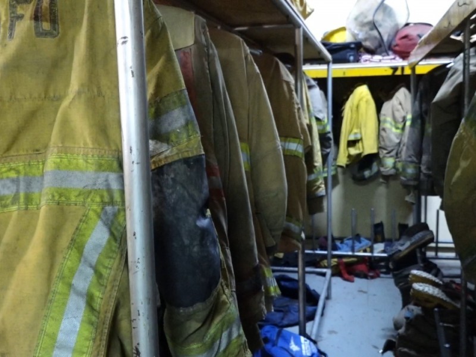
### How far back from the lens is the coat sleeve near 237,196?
Around 203 cm

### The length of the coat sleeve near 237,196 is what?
Around 83 cm

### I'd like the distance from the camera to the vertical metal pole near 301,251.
Around 288 cm

